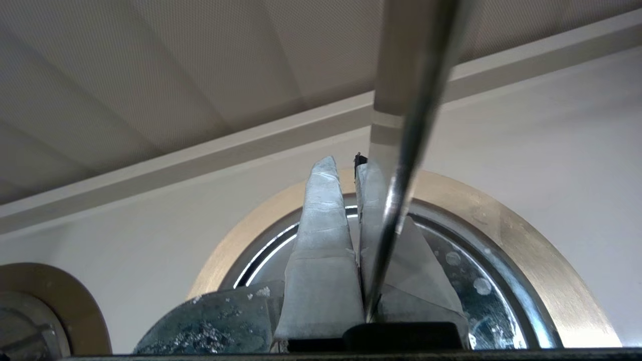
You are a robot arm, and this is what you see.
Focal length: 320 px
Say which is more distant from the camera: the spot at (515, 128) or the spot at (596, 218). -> spot at (515, 128)
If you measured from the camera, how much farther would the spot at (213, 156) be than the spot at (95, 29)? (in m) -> 0.083
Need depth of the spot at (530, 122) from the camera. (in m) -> 0.268
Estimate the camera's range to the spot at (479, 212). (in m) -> 0.239
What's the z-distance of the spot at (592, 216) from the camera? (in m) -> 0.229
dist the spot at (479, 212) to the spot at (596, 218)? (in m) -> 0.079
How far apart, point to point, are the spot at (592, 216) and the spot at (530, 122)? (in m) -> 0.086
